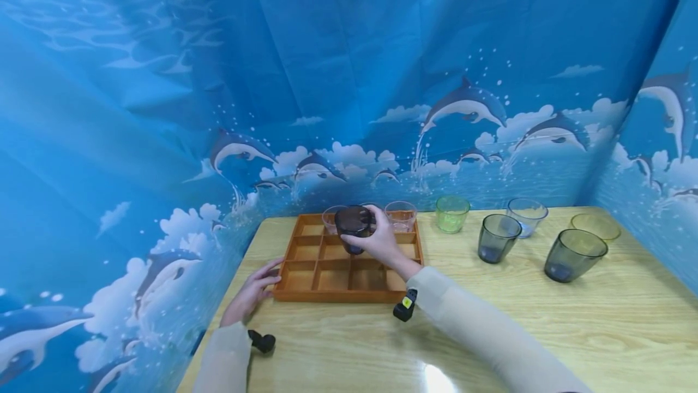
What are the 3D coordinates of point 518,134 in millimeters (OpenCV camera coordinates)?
(407, -167, 625)

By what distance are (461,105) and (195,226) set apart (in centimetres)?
66.4

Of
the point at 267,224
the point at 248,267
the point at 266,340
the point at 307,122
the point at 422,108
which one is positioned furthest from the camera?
the point at 267,224

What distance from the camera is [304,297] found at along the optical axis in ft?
1.936

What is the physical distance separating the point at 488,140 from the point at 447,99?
167mm

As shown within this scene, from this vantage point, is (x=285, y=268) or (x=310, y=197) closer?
(x=285, y=268)

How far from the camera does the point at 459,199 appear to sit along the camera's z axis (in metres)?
0.718

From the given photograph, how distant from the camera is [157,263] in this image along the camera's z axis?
0.447 metres

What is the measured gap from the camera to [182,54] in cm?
48.8

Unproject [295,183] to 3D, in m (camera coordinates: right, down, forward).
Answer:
(-0.158, -0.044, 0.755)

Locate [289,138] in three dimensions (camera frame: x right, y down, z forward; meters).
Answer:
(-0.157, -0.170, 0.673)

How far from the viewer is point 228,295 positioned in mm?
636

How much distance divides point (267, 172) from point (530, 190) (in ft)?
2.419

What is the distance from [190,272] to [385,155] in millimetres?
525

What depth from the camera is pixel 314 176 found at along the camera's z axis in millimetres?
726

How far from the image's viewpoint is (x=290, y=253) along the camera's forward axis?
0.715 metres

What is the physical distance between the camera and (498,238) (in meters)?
0.551

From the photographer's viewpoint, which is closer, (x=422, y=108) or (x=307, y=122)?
(x=422, y=108)

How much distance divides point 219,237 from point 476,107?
70.2 cm

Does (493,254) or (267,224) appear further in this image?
(267,224)

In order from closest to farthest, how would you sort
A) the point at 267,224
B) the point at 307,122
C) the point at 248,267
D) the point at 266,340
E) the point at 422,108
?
the point at 266,340 < the point at 422,108 < the point at 307,122 < the point at 248,267 < the point at 267,224

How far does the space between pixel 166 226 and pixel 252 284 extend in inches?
8.60

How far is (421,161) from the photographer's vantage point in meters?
0.667
